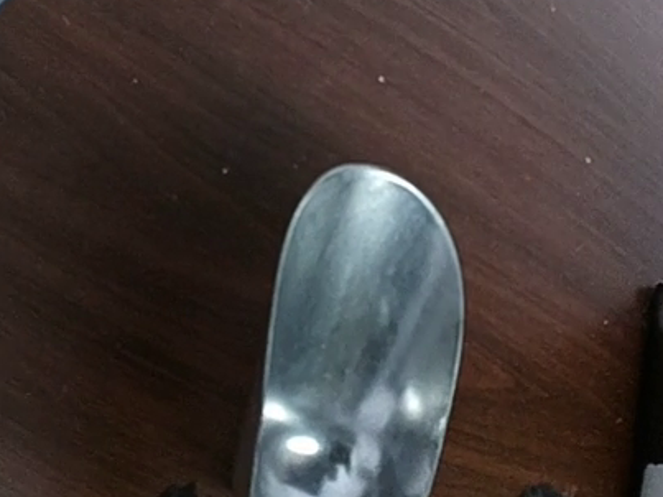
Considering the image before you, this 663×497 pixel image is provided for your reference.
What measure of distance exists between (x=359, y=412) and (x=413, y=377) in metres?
0.019

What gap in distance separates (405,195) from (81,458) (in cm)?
12.4

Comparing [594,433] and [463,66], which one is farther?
[463,66]

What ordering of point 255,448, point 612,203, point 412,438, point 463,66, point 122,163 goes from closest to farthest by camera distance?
point 255,448 < point 412,438 < point 122,163 < point 463,66 < point 612,203

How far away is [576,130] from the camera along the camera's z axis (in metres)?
0.283

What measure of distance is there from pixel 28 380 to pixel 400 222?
120mm

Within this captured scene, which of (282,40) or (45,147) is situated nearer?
(45,147)

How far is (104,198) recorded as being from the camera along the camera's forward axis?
0.174 m

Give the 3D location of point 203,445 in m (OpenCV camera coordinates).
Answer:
(-0.041, 0.062, 0.165)

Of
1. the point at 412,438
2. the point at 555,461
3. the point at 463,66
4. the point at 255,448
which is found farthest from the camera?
the point at 463,66

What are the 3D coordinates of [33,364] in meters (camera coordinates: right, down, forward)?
(-0.091, 0.036, 0.151)

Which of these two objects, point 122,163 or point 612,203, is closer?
point 122,163

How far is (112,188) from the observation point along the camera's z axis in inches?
6.94

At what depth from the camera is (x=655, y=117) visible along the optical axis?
1.079 ft

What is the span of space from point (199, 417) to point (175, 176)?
0.267 feet

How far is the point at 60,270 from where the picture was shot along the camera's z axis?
16.2 centimetres

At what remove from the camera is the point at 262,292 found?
0.188 metres

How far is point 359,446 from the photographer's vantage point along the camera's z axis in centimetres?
15.6

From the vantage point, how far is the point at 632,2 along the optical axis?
0.373 metres

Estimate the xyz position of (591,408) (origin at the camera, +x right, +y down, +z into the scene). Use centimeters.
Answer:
(12.1, 7.6, 23.3)

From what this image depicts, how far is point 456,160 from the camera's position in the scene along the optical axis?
239 mm

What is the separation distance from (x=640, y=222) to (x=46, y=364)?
0.303m

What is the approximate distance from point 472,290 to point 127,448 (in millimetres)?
146
